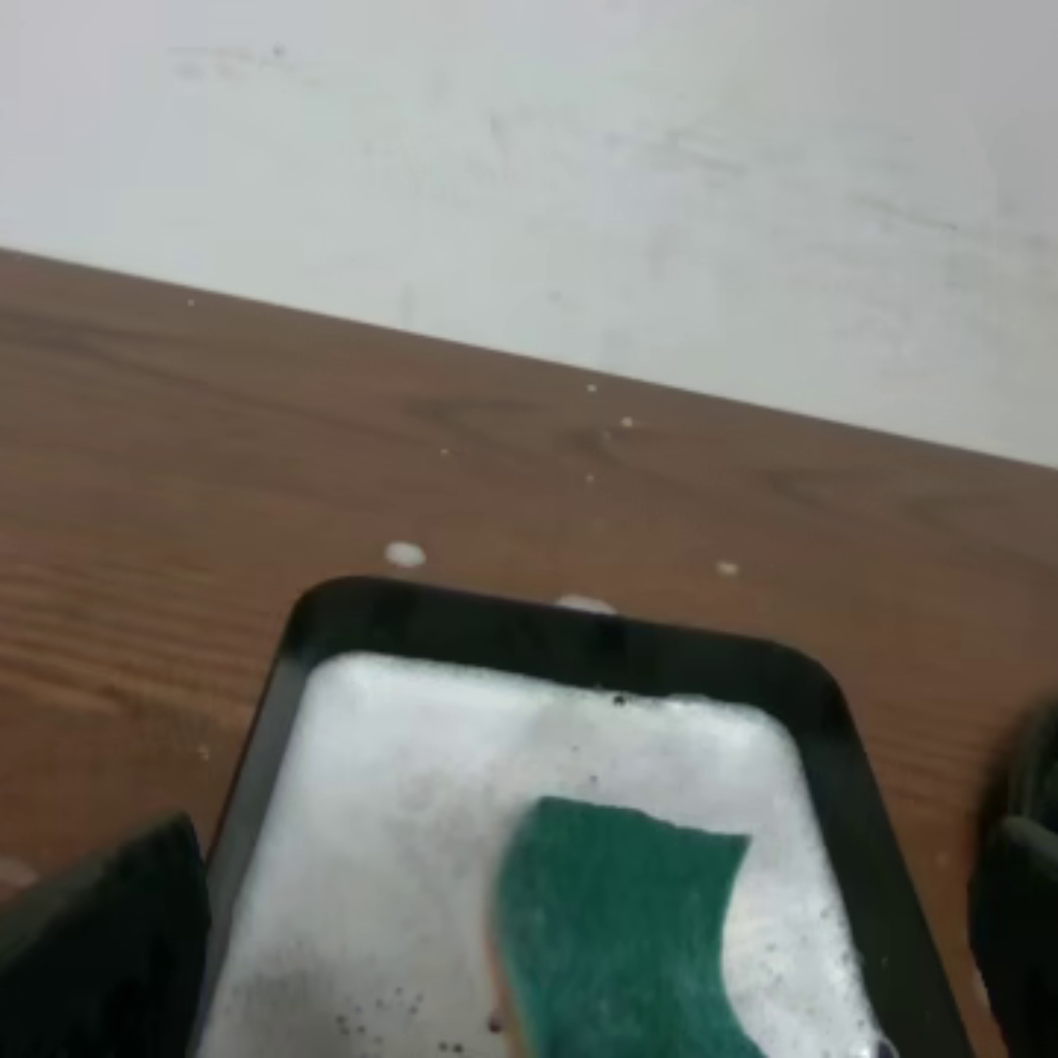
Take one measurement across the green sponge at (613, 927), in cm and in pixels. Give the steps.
True span ≈ 6.1 cm
Endpoints: (495, 927), (721, 927)
Span in pixels = 721 - 495 = 226 px
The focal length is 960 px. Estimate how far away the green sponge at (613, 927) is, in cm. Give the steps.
Distance from the camera = focal length × true span / span in pixels = 960 × 6.1 / 226 = 25.9 cm
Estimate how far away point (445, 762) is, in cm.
30.4
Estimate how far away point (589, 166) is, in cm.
53.4
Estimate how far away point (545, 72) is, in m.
0.507
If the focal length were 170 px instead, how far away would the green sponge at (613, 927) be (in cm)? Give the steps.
Distance from the camera = focal length × true span / span in pixels = 170 × 6.1 / 226 = 4.6 cm
